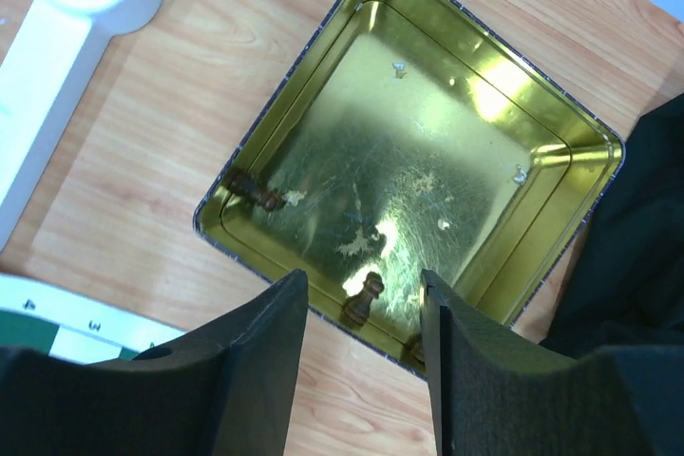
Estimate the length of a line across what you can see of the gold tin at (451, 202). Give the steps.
True size ≈ 17.6 cm
Edges: (279, 86), (550, 268)
Size in pixels = √((550 − 279)² + (268 − 86)²) = 326 px
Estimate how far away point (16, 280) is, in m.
0.24
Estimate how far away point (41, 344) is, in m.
0.24
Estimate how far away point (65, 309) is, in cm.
24.2
